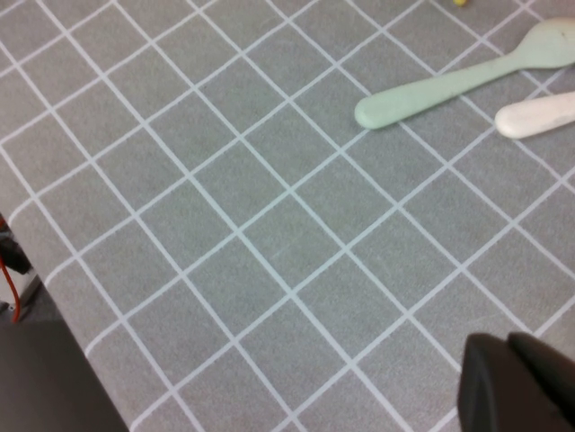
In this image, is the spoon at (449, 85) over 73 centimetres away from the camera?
No.
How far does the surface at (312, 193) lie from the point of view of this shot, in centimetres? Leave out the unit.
31.8
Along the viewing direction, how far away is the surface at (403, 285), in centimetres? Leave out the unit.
29.4
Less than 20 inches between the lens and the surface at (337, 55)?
Yes.
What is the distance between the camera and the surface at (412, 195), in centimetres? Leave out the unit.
31.2
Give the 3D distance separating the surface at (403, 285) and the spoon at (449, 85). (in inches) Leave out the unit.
5.0
